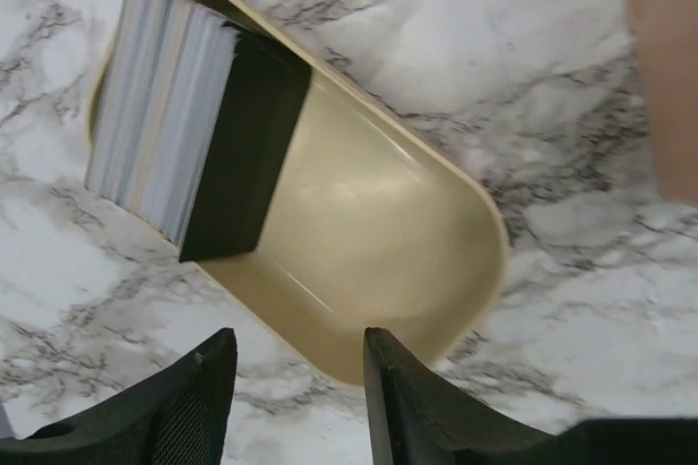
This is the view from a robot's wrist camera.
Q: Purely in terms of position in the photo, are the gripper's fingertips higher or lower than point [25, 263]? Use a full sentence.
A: The gripper's fingertips are lower in the photo.
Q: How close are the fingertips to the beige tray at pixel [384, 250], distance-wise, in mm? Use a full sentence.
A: The straight-line distance between the gripper tips and the beige tray at pixel [384, 250] is 93 millimetres.
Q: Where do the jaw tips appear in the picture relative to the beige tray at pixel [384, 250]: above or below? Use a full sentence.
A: The jaw tips appear below the beige tray at pixel [384, 250] in the picture.
